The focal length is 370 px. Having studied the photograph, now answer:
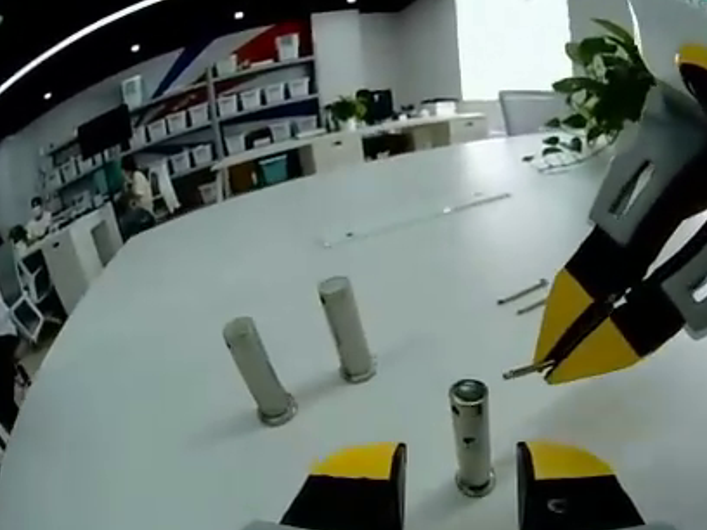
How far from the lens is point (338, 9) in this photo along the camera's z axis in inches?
187.92

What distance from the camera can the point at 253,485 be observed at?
0.166 m

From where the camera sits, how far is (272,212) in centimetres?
70.4

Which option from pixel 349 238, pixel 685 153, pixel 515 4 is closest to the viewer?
pixel 685 153

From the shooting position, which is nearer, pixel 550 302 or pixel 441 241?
pixel 550 302

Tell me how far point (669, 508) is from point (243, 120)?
17.286 feet

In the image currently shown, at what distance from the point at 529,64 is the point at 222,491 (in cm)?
390.2

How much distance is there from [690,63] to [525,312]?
0.742 feet

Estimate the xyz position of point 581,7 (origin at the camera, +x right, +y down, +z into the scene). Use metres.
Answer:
(1.630, -2.151, 2.007)

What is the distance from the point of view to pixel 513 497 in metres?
0.126

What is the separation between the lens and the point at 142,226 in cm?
359.3

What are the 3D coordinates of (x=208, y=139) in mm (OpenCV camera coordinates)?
(-2048, -1666, 4555)

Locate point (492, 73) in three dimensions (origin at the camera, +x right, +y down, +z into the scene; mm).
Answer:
(1417, -2173, 3502)

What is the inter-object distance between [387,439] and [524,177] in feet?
1.910

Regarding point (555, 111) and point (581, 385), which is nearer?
point (581, 385)

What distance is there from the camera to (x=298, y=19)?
471.1cm

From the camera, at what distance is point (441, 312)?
10.82 inches

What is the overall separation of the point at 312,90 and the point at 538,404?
17.500 feet

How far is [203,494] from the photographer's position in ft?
0.539

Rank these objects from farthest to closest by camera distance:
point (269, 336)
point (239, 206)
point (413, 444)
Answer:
point (239, 206) → point (269, 336) → point (413, 444)

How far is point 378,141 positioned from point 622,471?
3929 millimetres

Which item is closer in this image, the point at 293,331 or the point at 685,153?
the point at 685,153

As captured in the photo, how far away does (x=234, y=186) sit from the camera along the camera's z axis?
4535 millimetres
